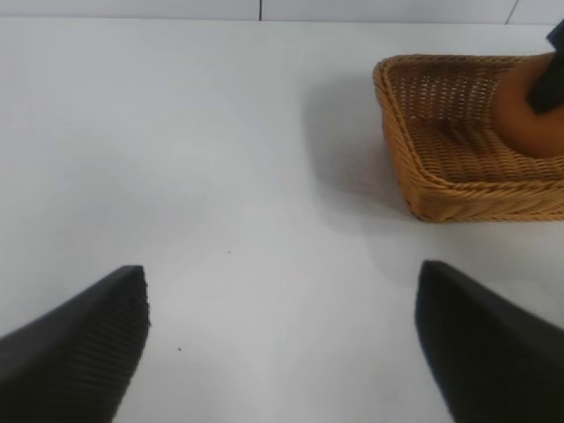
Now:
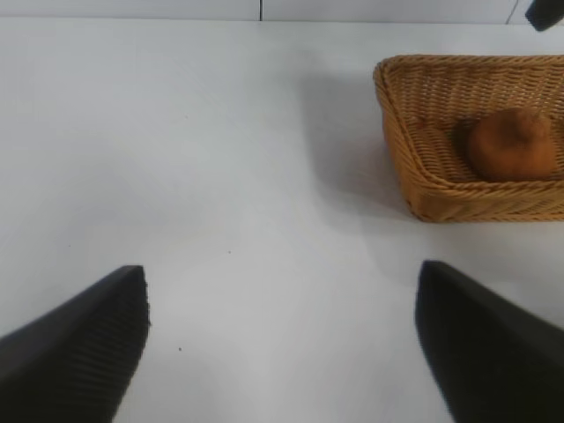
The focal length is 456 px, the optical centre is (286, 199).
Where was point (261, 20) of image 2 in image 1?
[260, 20]
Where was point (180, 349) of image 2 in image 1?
[179, 349]
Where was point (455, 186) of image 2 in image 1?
[454, 186]
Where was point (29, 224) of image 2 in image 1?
[29, 224]
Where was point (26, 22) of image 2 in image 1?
[26, 23]
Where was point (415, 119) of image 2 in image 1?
[415, 119]
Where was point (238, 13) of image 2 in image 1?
[238, 14]
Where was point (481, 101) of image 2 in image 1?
[481, 101]
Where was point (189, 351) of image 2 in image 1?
[189, 351]
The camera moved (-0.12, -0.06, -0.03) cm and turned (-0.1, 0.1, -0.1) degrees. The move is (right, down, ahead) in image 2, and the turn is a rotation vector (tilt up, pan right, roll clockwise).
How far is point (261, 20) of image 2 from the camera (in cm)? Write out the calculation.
In image 1: (260, 20)
Lens distortion: small
With the camera's turn undone = (260, 20) rotated by (0.1, -0.1, 0.1) degrees = (259, 19)
Shift in x = 259 - 261 = -2 px, too small to triangulate
Depth by eye ≈ 69.8 cm
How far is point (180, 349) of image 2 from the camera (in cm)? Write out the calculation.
In image 1: (179, 349)
Lens distortion: small
With the camera's turn undone = (179, 349) rotated by (0.1, -0.1, 0.1) degrees = (178, 348)
Shift in x = 178 - 180 = -2 px, too small to triangulate
Depth by eye ≈ 37.5 cm
